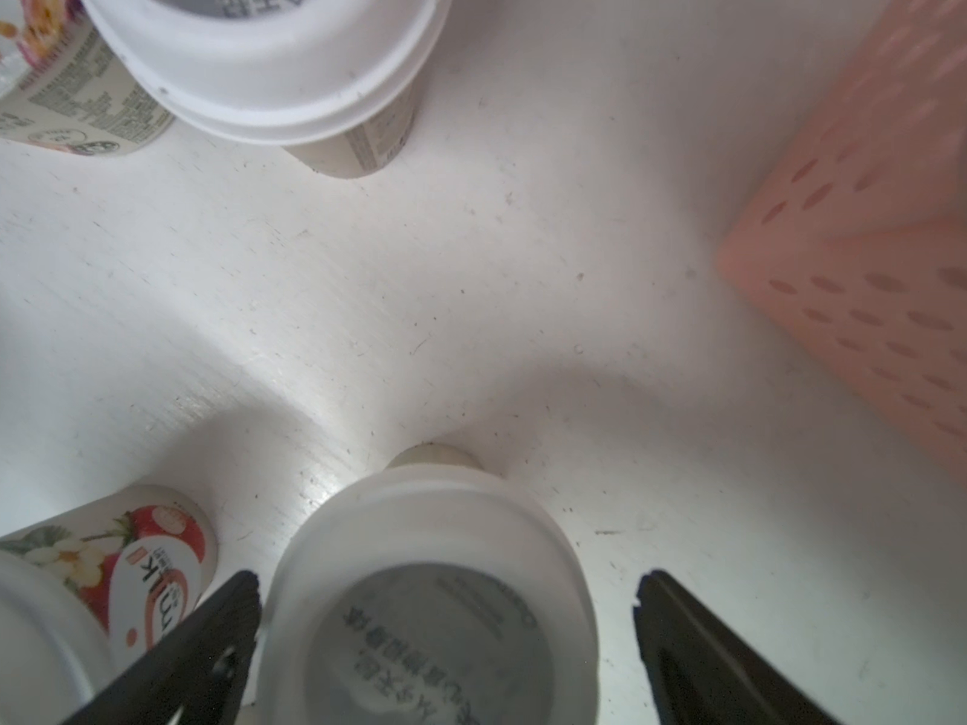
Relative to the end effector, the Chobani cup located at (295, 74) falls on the left.
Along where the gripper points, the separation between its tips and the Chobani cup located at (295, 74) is 2.0 cm.
